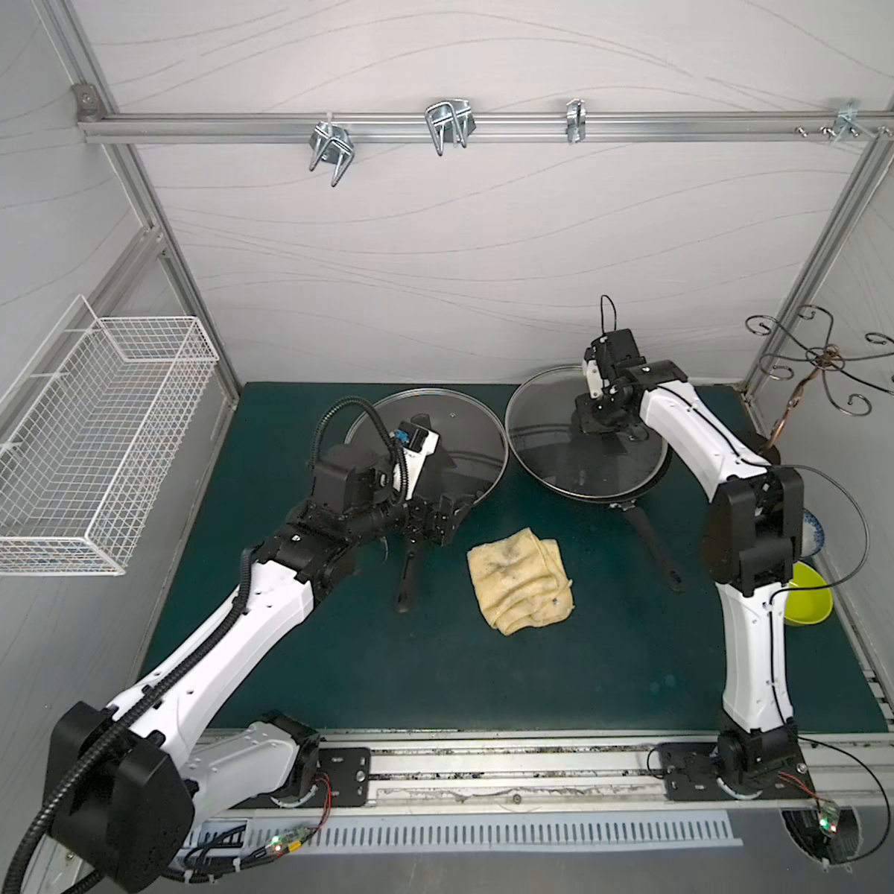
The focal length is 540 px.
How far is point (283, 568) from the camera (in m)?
0.541
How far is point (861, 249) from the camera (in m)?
0.935
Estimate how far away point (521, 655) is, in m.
0.866
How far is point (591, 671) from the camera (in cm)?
85.1
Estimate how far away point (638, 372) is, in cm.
73.5
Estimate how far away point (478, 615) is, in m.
0.895
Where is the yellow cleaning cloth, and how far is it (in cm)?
(521, 581), 92.2 cm
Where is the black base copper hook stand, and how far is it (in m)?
(817, 354), 0.845 m
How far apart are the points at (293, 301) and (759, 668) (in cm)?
98.0
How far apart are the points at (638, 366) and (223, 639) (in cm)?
59.1
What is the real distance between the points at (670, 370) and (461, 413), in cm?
44.6
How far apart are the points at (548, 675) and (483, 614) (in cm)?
13.6
